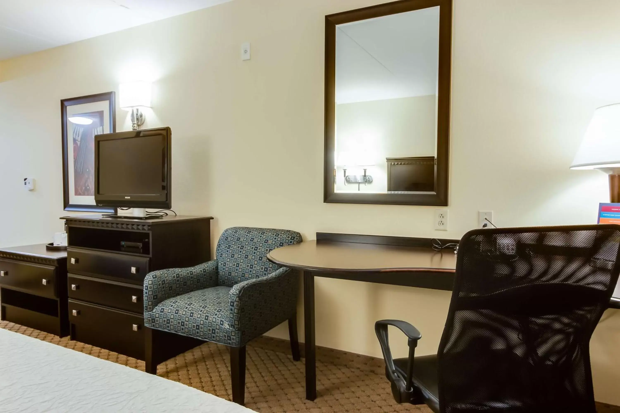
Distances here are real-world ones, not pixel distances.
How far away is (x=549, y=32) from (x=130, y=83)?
108 inches

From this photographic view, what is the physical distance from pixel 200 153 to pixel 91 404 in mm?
2162

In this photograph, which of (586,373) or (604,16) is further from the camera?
(604,16)

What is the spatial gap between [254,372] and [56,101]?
3.09 m

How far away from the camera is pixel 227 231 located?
2.43m

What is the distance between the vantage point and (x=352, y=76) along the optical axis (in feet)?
7.17

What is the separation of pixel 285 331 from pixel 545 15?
2307 millimetres

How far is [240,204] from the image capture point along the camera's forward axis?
8.33ft

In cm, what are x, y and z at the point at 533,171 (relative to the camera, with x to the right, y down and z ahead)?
(111, -17, 180)

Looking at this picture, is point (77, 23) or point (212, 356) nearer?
point (212, 356)

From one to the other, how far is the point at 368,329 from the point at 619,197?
1.39 meters

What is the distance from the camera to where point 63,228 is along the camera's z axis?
134 inches

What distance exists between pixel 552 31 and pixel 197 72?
7.20 ft

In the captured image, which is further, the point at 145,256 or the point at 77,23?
the point at 77,23

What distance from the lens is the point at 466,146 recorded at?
193 centimetres

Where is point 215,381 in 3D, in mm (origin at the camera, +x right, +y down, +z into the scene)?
(-531, 981, 2027)

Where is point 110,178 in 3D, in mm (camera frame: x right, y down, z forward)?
(-1432, -200, 2607)

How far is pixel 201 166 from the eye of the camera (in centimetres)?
268

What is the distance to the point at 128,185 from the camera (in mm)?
2521

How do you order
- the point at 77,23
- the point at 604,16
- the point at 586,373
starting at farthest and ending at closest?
the point at 77,23, the point at 604,16, the point at 586,373

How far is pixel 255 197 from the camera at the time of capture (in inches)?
98.0

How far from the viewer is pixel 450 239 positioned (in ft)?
6.44

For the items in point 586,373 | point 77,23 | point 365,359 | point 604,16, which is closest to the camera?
point 586,373
